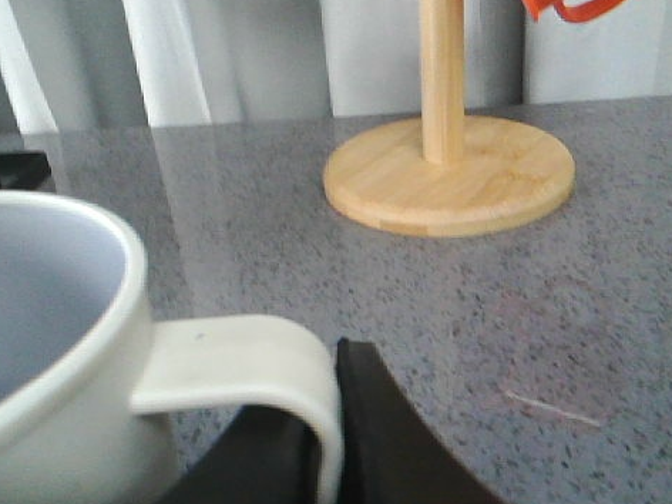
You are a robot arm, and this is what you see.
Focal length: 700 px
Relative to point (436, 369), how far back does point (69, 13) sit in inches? 9.6 inches
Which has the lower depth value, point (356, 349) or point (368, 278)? Point (356, 349)
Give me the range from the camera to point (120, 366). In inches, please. 3.1 inches
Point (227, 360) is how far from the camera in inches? 3.4 inches
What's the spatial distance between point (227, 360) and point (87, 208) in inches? 1.4 inches
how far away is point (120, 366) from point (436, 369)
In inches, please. 7.2 inches
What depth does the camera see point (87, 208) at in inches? 4.1 inches
